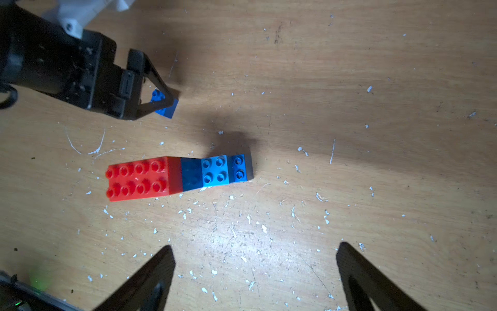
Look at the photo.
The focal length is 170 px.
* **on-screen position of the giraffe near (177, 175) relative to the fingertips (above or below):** Above
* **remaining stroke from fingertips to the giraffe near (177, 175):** 72 mm
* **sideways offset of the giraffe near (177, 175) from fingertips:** Left 68 mm
